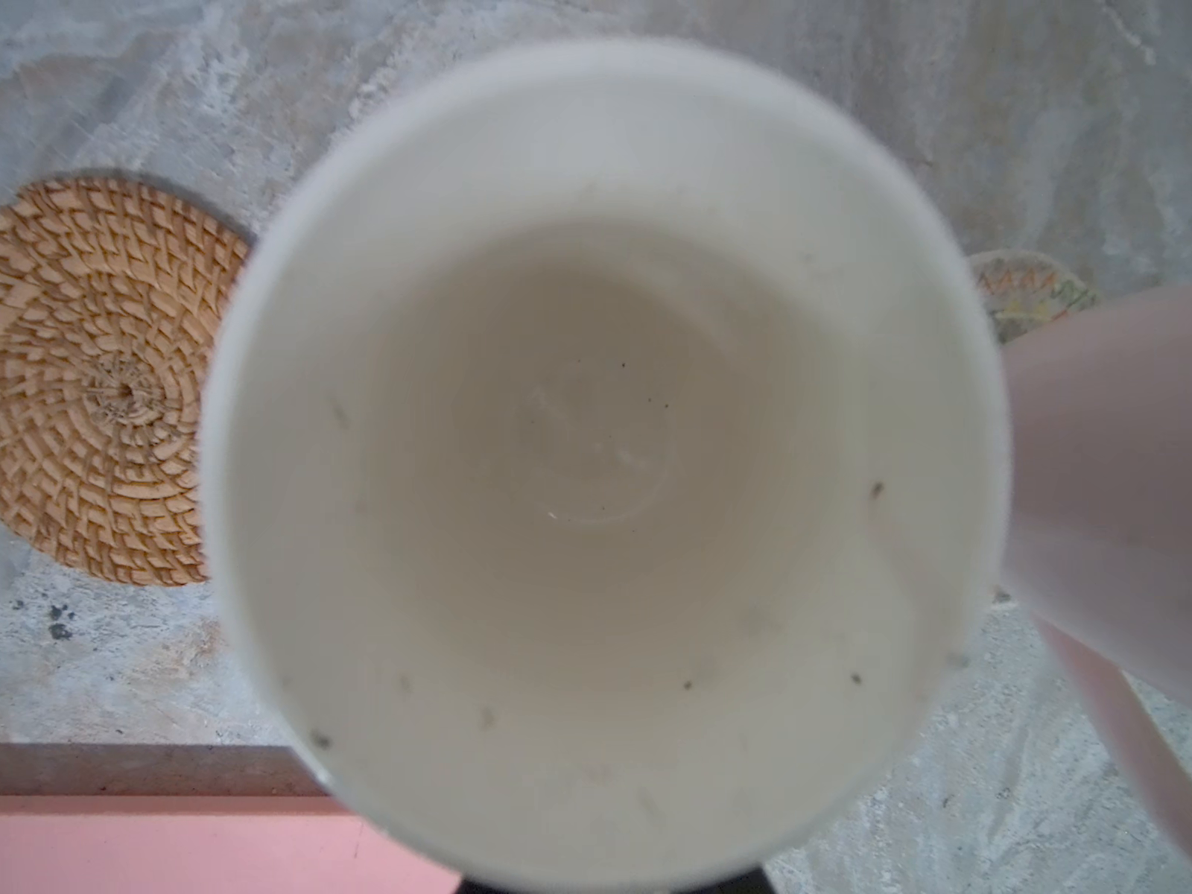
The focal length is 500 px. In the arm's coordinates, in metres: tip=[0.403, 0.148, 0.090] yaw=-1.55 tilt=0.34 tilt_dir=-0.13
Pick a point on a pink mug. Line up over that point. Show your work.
Pink mug: pixel (1168, 503)
Spot straight below the gripper: (599, 604)
Offset right in the image ≈ 0.086 m
Offset up in the image ≈ 0.049 m
Image right, in the arm's axes = (cos(yaw), sin(yaw)) = (cos(-1.55), sin(-1.55)) = (0.021, -1.000)
Image up, in the arm's axes = (-sin(yaw), cos(yaw)) = (1.000, 0.021)
Move = offset right × image right + offset up × image up = 0.086 × (0.021, -1.000) + 0.049 × (1.000, 0.021) = (0.051, -0.085) m
Goal = tip + move = (0.403, 0.148) + (0.051, -0.085) = (0.454, 0.063) m
Length of the move = √(0.051² + (-0.085)²) = 0.099 m
Already lined up (within 0.02 m)? 0.099 ≥ 0.02, so no
